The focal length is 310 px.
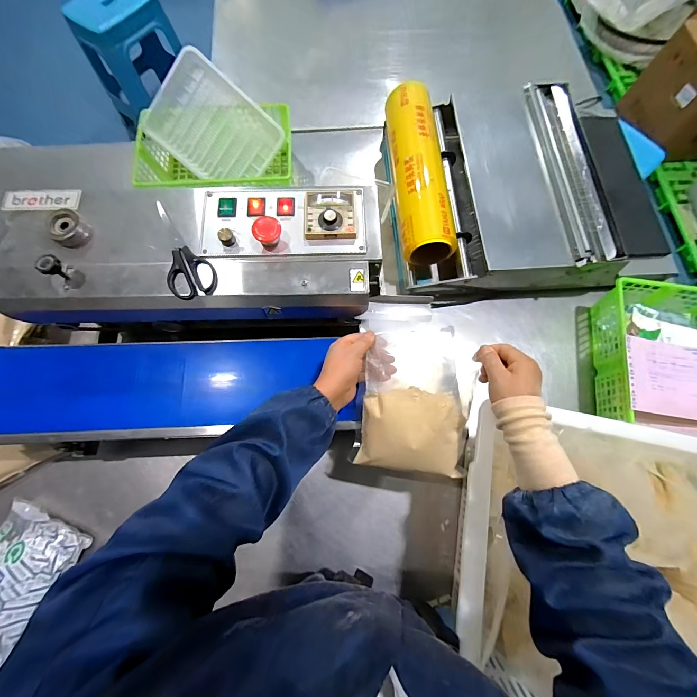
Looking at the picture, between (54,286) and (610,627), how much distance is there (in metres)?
0.70

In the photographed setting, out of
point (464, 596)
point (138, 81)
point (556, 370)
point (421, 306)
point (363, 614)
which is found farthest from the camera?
point (138, 81)

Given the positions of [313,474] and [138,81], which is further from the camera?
[138,81]

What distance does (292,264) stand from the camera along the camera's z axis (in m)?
0.43

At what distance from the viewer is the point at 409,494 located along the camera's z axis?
23.04 inches

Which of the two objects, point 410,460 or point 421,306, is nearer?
point 410,460

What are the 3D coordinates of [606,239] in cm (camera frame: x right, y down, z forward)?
(49.6, -21.0, 60.2)

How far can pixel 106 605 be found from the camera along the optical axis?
0.715ft

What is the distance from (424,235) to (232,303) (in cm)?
37.6

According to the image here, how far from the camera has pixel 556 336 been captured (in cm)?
67.5

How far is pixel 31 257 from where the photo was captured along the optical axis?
0.41 metres

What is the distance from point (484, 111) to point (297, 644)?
97.2 centimetres

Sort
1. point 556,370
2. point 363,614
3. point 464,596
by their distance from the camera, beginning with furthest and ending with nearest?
point 556,370 → point 464,596 → point 363,614

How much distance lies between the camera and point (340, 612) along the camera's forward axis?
0.26 meters

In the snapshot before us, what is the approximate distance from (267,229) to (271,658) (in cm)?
42.2

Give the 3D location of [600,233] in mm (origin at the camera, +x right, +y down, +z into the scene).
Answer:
(489, -223, 606)

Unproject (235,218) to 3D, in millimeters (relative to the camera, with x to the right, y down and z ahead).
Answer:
(-162, -187, 447)

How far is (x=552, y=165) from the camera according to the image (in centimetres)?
65.8

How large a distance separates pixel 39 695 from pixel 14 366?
501mm

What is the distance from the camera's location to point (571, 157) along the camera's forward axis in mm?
655

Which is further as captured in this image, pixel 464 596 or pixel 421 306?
pixel 421 306

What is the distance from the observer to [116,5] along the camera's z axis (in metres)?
1.25

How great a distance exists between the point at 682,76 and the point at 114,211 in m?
2.13
